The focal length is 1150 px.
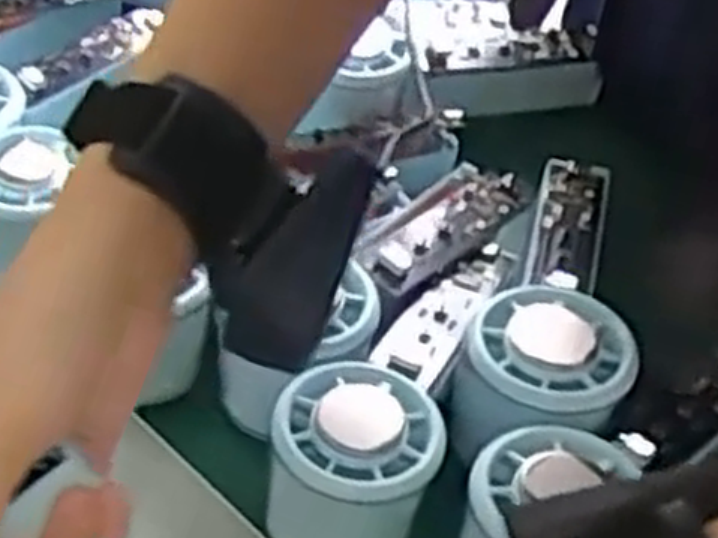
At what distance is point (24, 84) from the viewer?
0.514 meters

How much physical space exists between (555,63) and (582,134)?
0.163 ft

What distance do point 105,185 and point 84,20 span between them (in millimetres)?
280

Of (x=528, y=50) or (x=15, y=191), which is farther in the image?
(x=528, y=50)

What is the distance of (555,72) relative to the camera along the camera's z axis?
56.4 centimetres

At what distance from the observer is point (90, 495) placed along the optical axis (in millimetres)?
323

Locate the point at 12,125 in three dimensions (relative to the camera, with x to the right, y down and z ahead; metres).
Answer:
(-0.152, -0.064, 0.493)

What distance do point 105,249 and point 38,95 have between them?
0.228 metres

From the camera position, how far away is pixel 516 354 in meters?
0.415

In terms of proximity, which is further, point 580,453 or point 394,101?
point 394,101

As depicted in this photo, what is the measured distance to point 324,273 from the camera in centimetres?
35.3

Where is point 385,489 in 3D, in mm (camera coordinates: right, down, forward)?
(9, 72, 380)

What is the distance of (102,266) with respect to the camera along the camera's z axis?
316 mm

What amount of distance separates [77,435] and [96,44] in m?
0.296

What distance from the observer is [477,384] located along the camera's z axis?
41.5 cm

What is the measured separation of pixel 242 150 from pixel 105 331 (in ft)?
0.224

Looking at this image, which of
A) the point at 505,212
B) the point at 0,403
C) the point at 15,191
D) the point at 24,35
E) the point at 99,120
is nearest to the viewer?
the point at 0,403

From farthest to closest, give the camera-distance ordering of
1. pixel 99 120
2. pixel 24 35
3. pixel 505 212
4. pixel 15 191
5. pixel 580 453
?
1. pixel 24 35
2. pixel 505 212
3. pixel 15 191
4. pixel 580 453
5. pixel 99 120

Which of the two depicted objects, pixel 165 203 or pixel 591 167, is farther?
pixel 591 167

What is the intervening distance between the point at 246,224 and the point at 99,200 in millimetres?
47

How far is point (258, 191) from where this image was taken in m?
0.347

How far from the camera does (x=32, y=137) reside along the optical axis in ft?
1.576

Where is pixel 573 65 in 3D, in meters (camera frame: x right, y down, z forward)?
(0.095, -0.092, 0.562)
